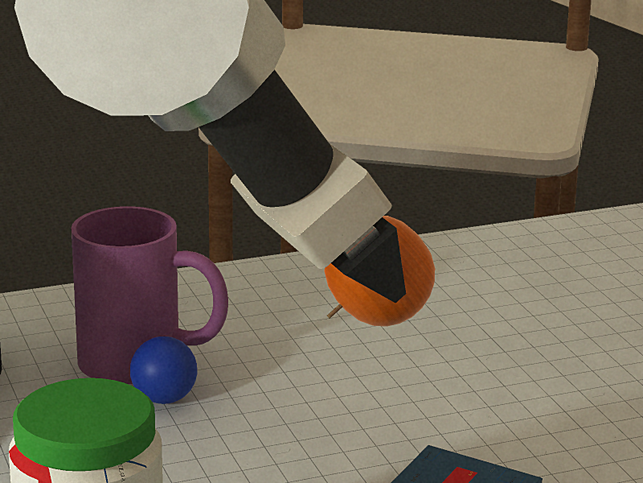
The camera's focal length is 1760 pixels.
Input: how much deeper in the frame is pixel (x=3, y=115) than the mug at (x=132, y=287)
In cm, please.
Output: roughly 225.0 cm
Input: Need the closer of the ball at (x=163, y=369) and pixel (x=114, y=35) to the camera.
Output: pixel (x=114, y=35)
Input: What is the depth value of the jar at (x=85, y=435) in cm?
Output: roughly 83.0 cm
